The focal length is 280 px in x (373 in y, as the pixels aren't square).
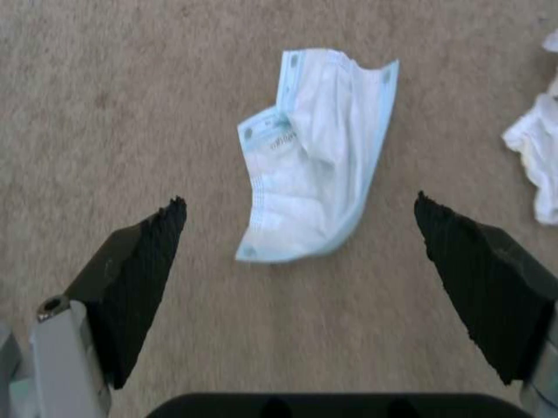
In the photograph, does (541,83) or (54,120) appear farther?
(54,120)

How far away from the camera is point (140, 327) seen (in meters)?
0.089

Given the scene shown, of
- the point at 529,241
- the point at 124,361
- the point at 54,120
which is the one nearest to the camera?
the point at 124,361

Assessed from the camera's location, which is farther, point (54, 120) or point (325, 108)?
point (54, 120)

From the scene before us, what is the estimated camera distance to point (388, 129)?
7.71 inches

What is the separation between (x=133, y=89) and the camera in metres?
0.232

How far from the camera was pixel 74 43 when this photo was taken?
246 millimetres

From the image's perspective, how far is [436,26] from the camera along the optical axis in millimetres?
197

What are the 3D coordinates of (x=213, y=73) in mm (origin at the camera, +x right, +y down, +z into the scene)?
(-52, -77, 221)

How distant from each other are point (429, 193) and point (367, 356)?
89 millimetres

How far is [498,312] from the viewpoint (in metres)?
0.083

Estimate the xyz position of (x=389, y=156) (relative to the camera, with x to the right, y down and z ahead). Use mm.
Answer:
(73, -25, 194)

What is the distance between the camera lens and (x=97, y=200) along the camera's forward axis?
8.95 inches

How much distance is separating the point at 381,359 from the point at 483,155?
4.65 inches

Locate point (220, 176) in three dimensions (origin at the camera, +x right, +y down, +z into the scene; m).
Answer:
(-0.045, -0.016, 0.212)

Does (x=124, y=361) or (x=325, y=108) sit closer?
(x=124, y=361)

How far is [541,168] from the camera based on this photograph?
0.563ft

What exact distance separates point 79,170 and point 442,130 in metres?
0.276

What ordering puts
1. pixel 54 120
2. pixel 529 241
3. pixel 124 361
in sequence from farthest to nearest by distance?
pixel 54 120 → pixel 529 241 → pixel 124 361

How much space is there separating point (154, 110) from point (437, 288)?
227 mm

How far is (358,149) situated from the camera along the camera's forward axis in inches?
6.99

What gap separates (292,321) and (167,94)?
163 mm

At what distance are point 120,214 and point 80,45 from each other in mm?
120
